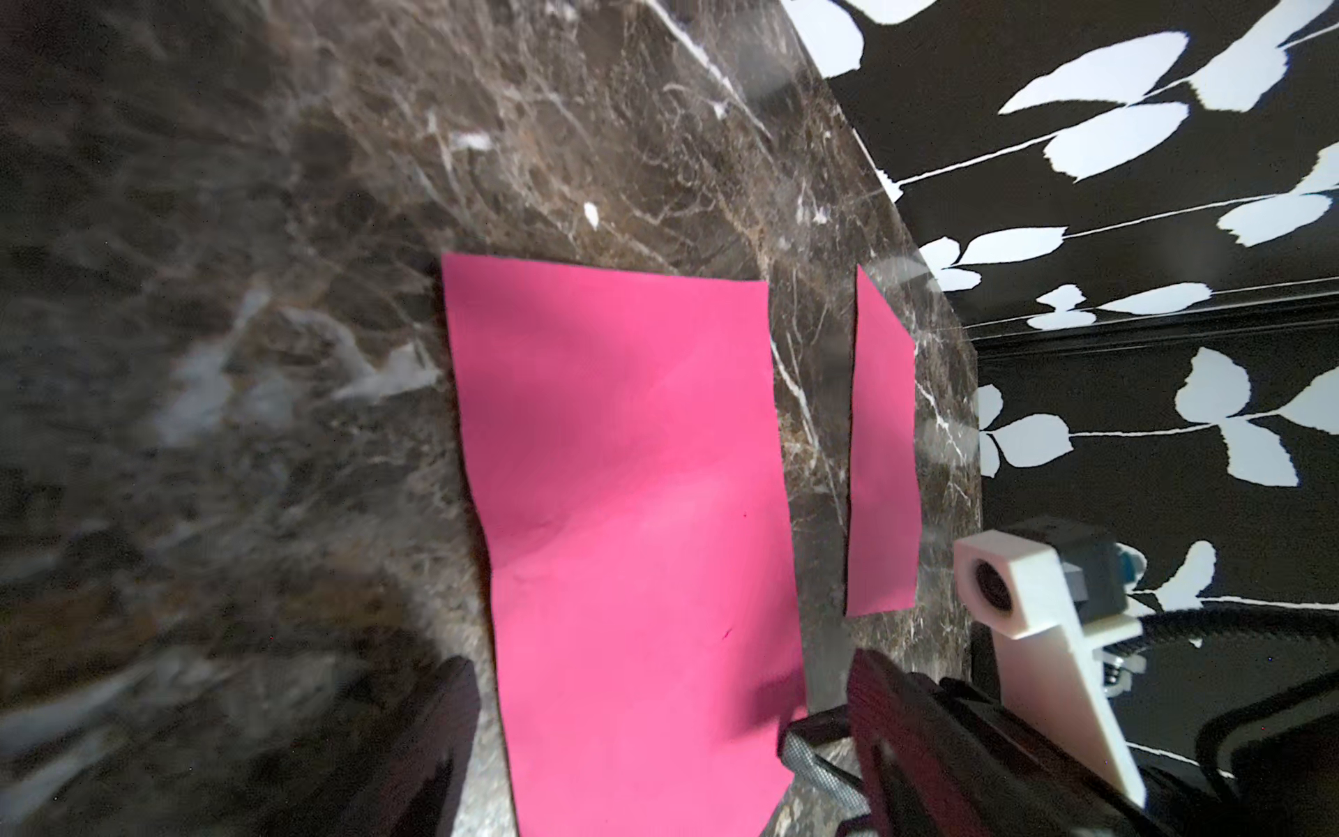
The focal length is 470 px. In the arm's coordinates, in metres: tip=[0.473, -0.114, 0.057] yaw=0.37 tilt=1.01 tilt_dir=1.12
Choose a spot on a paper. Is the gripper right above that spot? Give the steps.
Paper: at (621, 434)
Going straight down, the gripper lands at: (546, 633)
Gap right in the picture ≈ 0.023 m
Gap up in the picture ≈ 0.049 m
Picture right, in the arm's axes = (cos(yaw), sin(yaw)) = (cos(0.37), sin(0.37)) = (0.932, 0.362)
Picture up, in the arm's axes = (-sin(yaw), cos(yaw)) = (-0.362, 0.932)
Move = gap right * picture right + gap up * picture up = 0.023 * (0.932, 0.362) + 0.049 * (-0.362, 0.932) = (0.004, 0.054) m
Goal = tip + move = (0.473, -0.114) + (0.004, 0.054) = (0.477, -0.060) m
Distance to move = sqrt(0.004^2 + 0.054^2) = 0.054 m
Lined up (within 0.02 m)? 0.054 >= 0.02, so no
